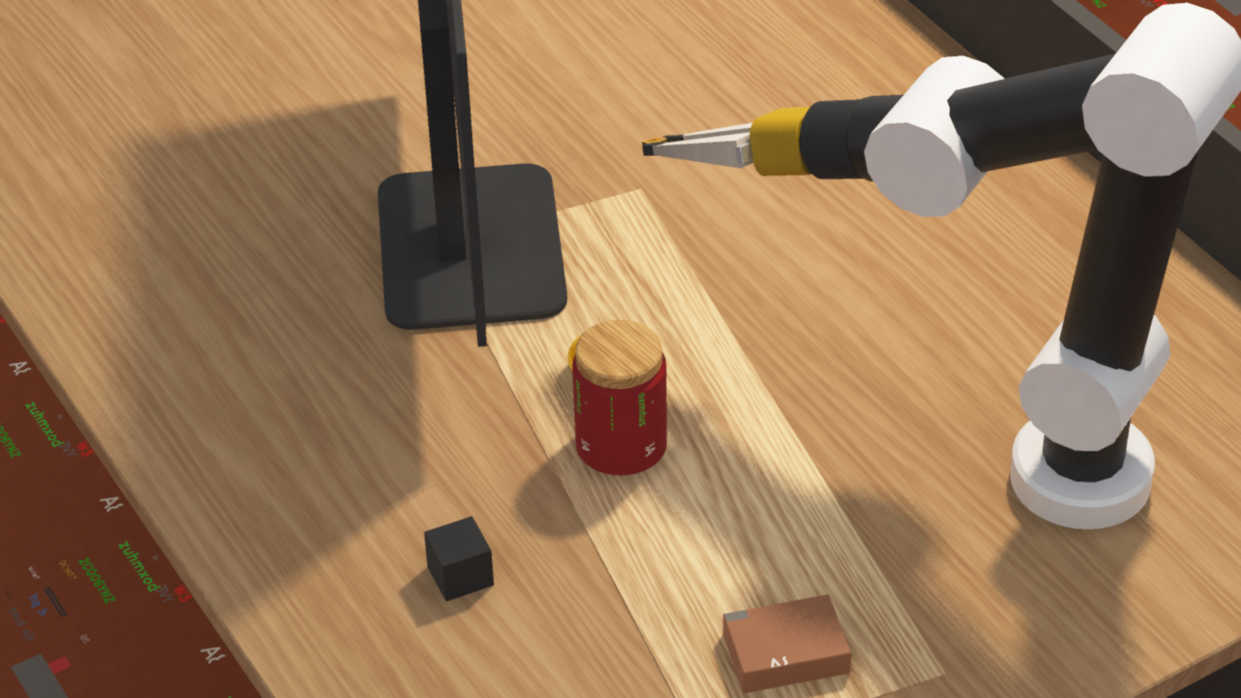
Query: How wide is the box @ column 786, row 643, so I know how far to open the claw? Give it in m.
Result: 0.10
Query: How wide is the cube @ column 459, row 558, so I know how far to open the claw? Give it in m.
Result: 0.06
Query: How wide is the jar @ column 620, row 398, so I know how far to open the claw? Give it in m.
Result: 0.08
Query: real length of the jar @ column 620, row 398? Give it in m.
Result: 0.14
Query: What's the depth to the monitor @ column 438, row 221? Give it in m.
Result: 2.60
